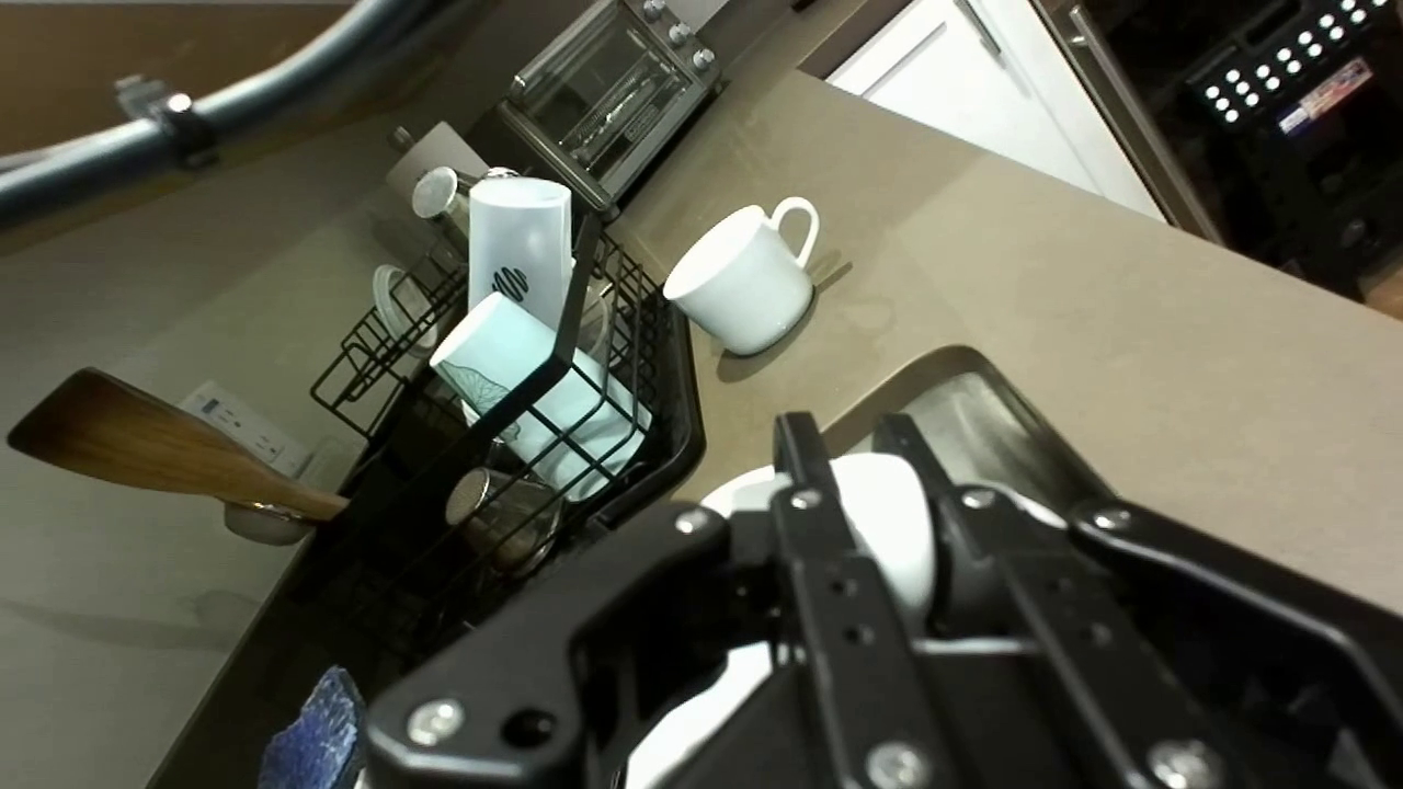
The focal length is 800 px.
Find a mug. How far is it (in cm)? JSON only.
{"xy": [738, 283], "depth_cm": 52.6}
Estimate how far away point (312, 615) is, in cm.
63.4
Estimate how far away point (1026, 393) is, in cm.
34.6
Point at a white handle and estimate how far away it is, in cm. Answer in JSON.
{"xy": [806, 206], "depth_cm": 55.5}
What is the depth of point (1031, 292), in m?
0.397
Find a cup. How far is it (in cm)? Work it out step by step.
Location: (519, 206)
Edges: (469, 252), (569, 253)
Apparent size = sqrt((569 - 469)^2 + (253 - 252)^2) = 100 px
Real size ≈ 6.9 cm
Distance from the camera = focal length * real size / apparent size = 800 * 6.9 / 100 = 55.2 cm
